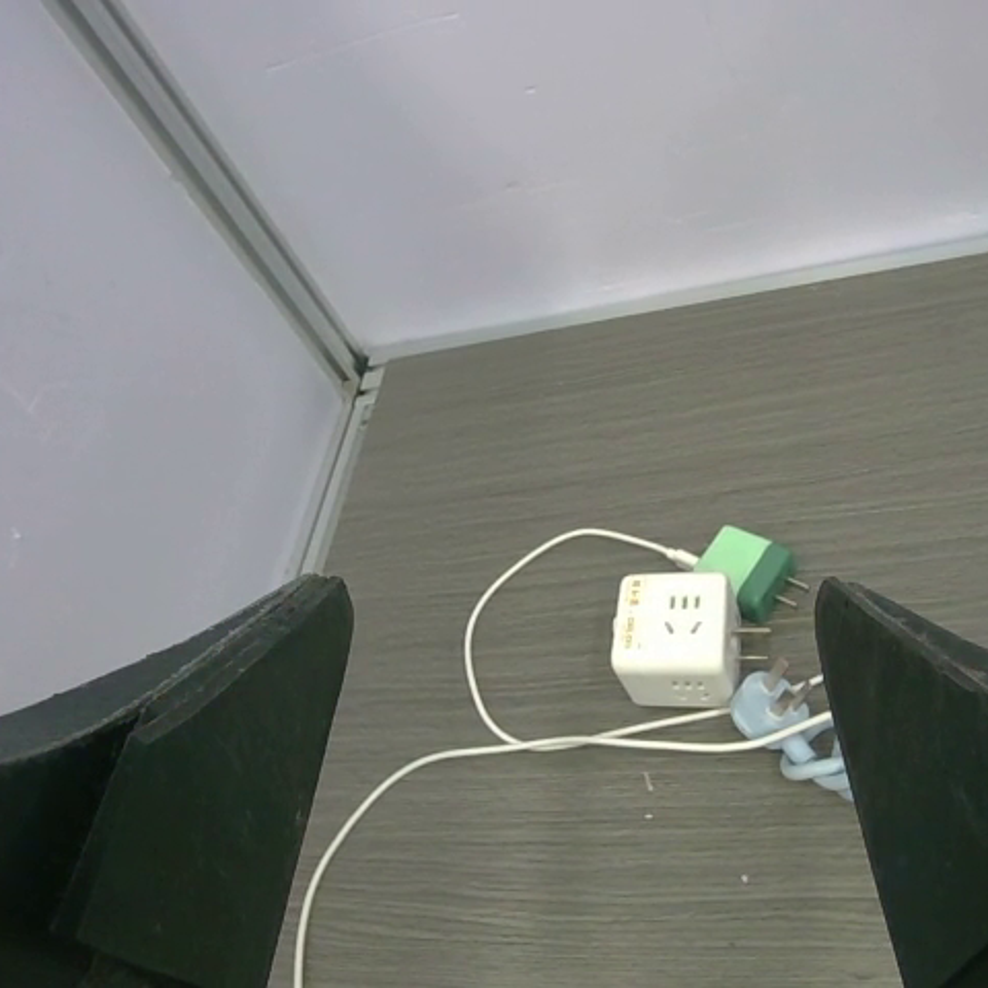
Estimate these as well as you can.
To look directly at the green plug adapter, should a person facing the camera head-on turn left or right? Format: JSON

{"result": "left"}

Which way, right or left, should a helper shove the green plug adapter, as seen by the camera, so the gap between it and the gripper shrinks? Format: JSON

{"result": "left"}

